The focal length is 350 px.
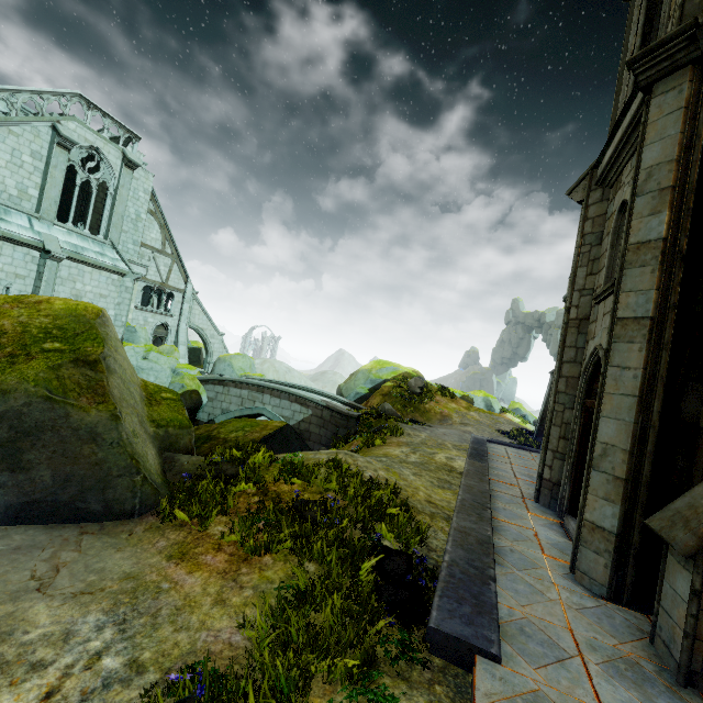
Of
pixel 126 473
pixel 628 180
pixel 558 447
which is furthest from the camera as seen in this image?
pixel 558 447

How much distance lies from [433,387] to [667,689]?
76.4 feet

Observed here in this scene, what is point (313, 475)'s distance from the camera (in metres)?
7.01

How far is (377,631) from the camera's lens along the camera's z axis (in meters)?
3.83

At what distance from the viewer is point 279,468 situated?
716 centimetres

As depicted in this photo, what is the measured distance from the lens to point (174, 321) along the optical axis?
93.9 ft

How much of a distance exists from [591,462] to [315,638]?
4.94m

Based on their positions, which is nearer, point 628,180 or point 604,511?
point 604,511

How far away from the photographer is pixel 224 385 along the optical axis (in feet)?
73.2

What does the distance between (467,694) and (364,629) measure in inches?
41.6

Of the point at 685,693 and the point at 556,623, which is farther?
the point at 556,623

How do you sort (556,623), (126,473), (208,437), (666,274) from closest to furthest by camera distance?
(556,623) < (666,274) < (126,473) < (208,437)

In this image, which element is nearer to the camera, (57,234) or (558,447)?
(558,447)

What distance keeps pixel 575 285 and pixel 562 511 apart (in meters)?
5.59

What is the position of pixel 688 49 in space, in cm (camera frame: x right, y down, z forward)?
(504, -451, 526)

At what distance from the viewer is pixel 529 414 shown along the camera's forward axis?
43344 millimetres

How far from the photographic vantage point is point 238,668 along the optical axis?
3258 mm

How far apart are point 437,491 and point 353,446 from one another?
689 centimetres

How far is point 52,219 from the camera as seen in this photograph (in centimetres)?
1692

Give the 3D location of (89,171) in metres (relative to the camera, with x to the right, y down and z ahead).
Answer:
(-15.33, -10.51, 20.56)

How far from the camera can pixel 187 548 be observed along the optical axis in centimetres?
499

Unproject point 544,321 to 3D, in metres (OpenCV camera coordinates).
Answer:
(37.19, -5.83, 67.81)

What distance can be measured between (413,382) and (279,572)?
64.7ft
